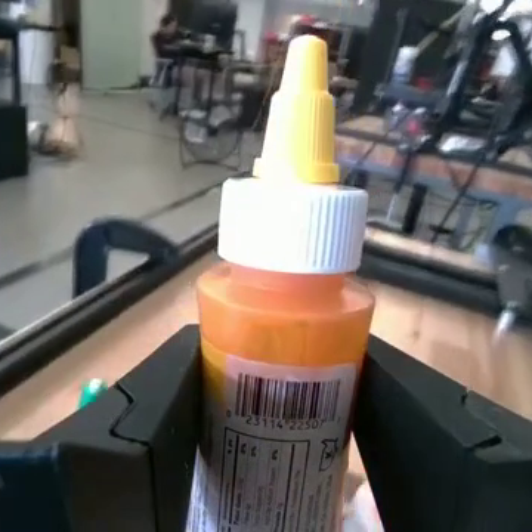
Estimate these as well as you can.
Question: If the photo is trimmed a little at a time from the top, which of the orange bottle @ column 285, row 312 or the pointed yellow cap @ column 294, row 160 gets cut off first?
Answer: the pointed yellow cap

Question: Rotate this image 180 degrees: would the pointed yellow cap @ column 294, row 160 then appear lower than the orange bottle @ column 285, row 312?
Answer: yes

